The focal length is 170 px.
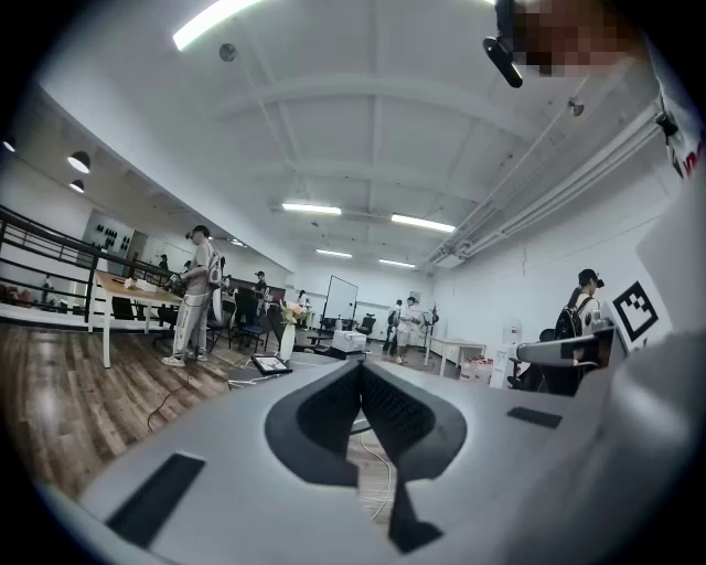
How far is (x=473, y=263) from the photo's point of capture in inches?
155.29

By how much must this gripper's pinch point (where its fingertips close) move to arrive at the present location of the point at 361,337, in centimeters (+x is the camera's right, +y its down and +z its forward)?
(7.7, 80.1, 228.8)

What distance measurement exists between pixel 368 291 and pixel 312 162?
4.284 metres

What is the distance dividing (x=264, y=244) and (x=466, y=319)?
5.982m

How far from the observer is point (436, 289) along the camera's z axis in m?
5.846

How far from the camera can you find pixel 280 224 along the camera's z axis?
16.467ft

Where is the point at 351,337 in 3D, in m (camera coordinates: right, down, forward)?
(-0.058, 0.789, 2.214)

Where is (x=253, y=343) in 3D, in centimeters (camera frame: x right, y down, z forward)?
(-205.7, 128.3, 290.8)

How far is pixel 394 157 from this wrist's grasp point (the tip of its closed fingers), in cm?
334.7

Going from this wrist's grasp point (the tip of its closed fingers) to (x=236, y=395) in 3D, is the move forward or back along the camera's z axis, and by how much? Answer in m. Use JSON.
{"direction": "back", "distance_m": 0.054}

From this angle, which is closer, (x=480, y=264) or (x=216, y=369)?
(x=216, y=369)

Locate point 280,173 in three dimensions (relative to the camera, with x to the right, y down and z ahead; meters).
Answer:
(-1.652, -2.350, 3.121)

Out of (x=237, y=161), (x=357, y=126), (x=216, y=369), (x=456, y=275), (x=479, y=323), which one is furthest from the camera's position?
(x=456, y=275)

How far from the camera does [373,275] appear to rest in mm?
5934

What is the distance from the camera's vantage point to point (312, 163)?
2.890 m

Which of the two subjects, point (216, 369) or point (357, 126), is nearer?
point (216, 369)

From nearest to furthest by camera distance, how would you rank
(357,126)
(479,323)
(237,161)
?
(357,126) < (237,161) < (479,323)

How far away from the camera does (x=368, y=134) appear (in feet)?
7.142

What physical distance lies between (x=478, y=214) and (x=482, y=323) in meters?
2.472

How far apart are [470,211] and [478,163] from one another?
52.35 inches

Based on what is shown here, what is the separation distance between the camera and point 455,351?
394.5 cm

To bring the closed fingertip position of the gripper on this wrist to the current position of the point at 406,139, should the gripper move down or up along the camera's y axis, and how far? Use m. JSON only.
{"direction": "up", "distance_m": 2.310}

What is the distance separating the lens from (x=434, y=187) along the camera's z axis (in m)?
2.916

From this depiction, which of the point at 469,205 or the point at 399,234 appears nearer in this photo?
the point at 469,205

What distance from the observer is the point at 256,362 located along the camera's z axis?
720 millimetres

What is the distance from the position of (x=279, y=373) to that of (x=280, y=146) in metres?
2.705

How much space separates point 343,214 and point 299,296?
326.6 cm
